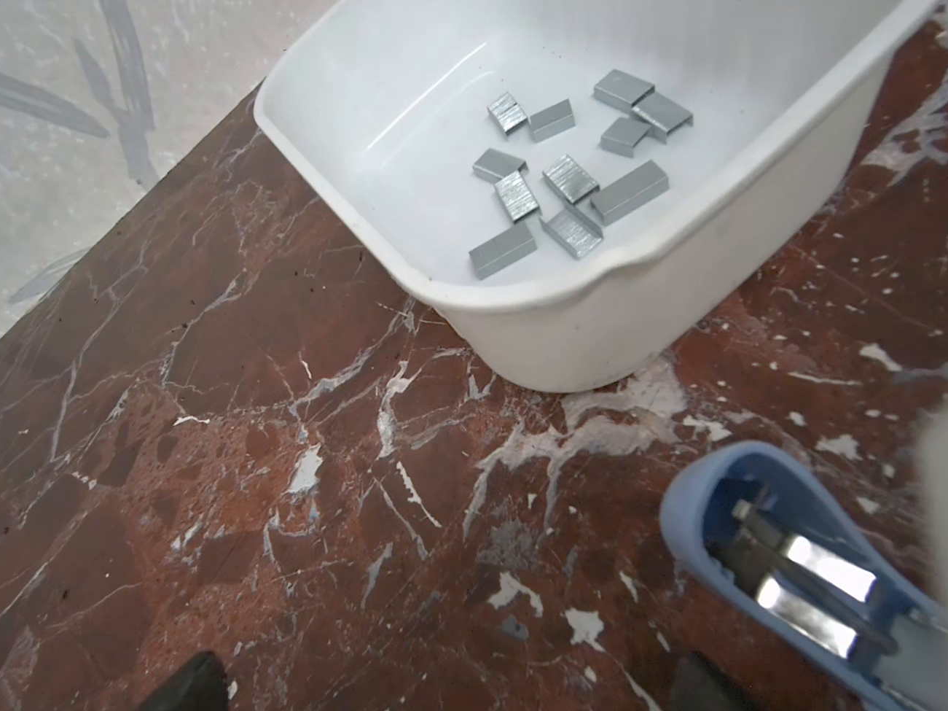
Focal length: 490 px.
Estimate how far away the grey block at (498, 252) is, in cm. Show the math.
Real span ≈ 2.7 cm
Edge pixels: (472, 267), (531, 234)
Span in the image = √((531 − 472)² + (267 − 234)²) = 68 px
Depth = focal length × real span / span in the image = 490 × 2.7 / 68 = 19.5 cm
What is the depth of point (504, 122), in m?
0.245
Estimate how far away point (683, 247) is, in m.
0.117
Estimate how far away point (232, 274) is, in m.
0.308
